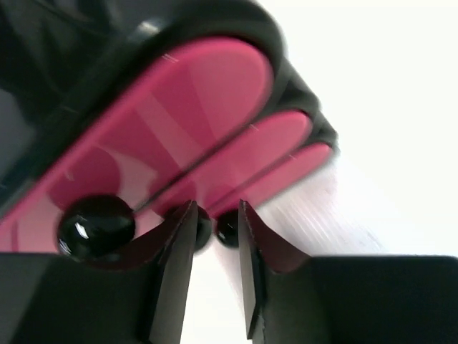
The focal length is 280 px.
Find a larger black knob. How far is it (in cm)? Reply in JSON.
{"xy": [97, 225], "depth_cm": 10.5}
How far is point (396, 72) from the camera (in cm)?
20.5
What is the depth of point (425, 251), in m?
0.182
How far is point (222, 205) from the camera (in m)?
0.189
